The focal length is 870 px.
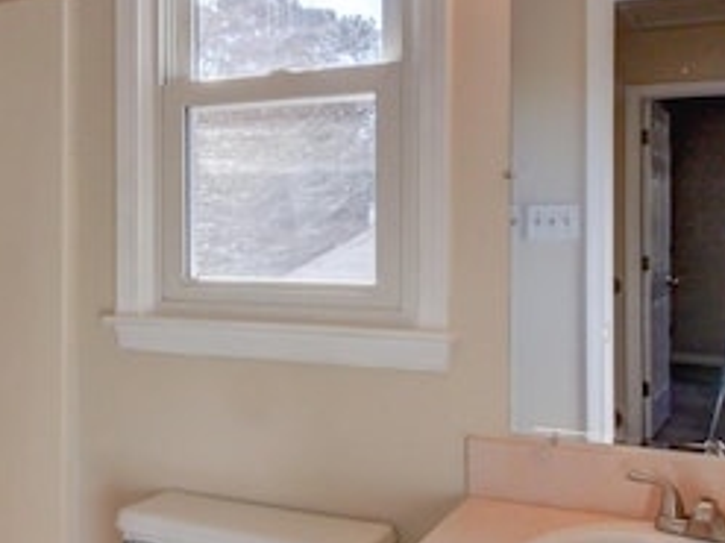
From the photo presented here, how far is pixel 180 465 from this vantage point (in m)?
1.91

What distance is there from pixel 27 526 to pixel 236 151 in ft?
3.39

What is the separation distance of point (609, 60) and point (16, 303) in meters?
1.40

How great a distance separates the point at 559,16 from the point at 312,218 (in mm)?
614

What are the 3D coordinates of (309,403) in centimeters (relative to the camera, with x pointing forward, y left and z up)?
(180, 12, -27)

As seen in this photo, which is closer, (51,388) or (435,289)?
(435,289)

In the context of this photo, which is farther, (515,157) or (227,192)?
(227,192)

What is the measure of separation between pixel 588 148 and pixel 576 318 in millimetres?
306

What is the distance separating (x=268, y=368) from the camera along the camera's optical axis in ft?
6.00

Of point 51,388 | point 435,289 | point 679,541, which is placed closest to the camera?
point 679,541

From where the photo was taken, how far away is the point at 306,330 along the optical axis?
176 centimetres

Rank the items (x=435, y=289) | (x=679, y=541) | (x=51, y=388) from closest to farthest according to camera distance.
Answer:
(x=679, y=541) → (x=435, y=289) → (x=51, y=388)

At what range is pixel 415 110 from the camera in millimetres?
1706

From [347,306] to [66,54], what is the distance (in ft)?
2.92

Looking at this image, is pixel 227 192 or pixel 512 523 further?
pixel 227 192

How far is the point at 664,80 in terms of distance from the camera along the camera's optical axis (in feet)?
5.18

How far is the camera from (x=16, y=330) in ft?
6.61

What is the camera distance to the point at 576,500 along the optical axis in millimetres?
1591

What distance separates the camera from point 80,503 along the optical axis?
79.0 inches

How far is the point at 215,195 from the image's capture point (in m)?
1.94

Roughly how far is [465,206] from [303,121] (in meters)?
0.42

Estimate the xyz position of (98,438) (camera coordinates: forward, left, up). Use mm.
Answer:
(1989, 629, -396)

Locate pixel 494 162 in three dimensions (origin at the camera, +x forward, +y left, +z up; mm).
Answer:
(1649, -233, 198)
